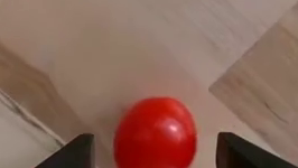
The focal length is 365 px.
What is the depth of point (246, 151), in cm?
9.0
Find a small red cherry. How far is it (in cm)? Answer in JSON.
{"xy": [155, 140], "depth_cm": 10.0}
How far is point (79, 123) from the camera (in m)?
0.115
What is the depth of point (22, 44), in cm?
10.8
